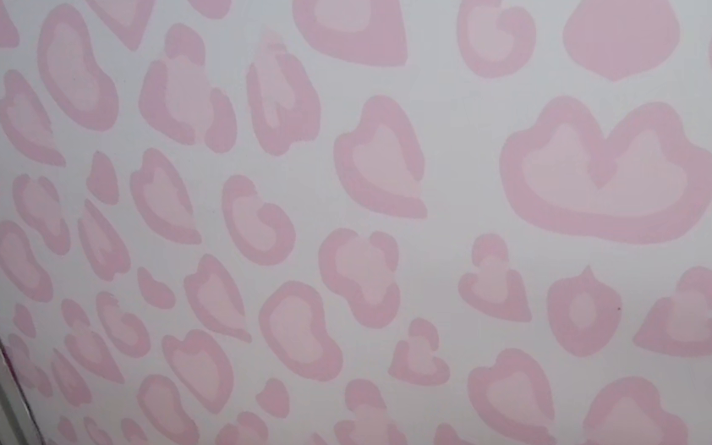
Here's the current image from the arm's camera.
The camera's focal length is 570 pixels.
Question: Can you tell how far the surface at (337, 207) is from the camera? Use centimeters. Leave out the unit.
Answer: 36.2

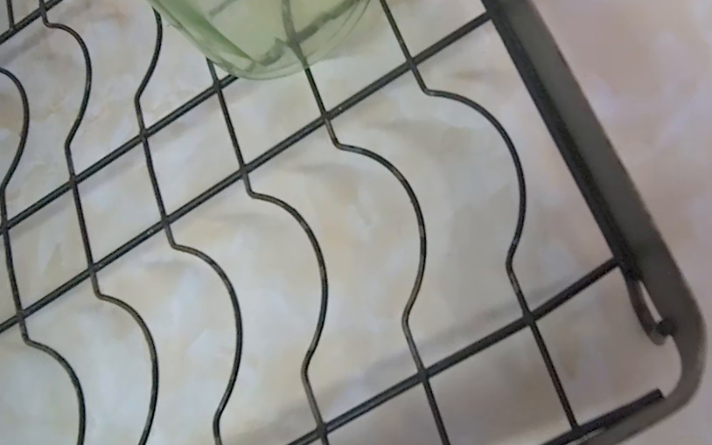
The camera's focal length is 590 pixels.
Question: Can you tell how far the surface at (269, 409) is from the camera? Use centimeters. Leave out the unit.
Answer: 21.0

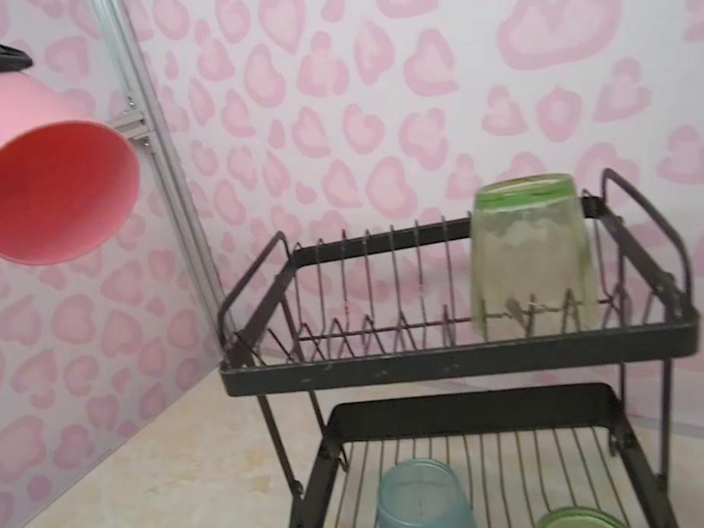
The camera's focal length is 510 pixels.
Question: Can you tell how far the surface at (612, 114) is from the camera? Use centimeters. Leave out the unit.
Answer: 48.8

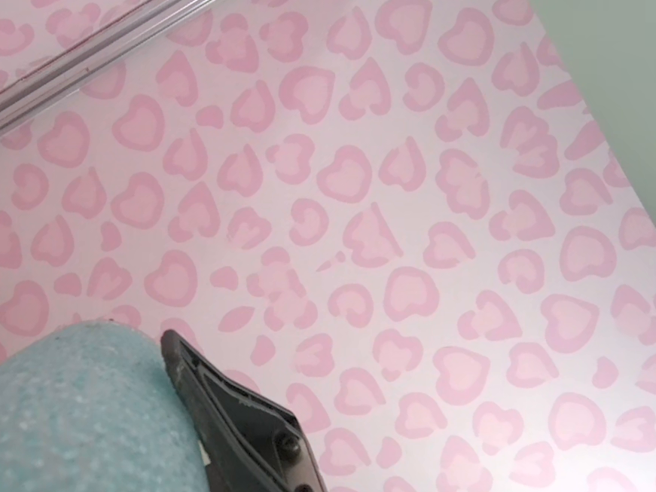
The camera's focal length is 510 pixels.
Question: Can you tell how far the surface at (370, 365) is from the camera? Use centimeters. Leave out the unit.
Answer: 66.5

